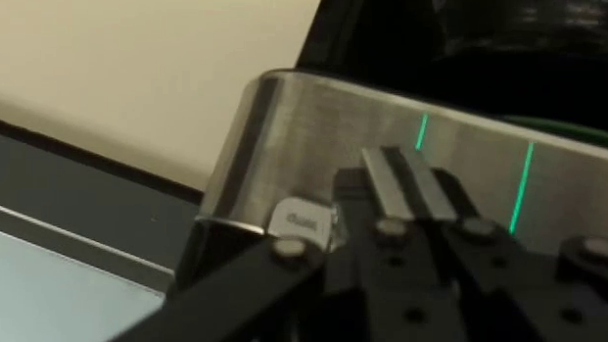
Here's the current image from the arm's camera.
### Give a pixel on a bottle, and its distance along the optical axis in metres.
not in view

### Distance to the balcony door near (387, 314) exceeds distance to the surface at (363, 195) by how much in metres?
no balcony door in this image

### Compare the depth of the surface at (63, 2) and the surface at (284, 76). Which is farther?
surface at (63, 2)

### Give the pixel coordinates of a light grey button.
(304, 218)

